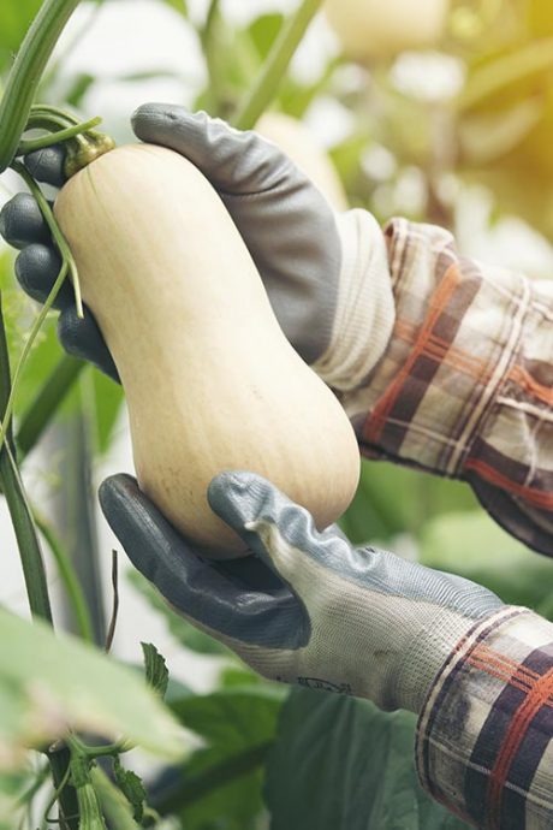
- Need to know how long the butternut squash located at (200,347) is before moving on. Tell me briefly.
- Along its longest axis, the butternut squash located at (200,347) measures 21 cm.
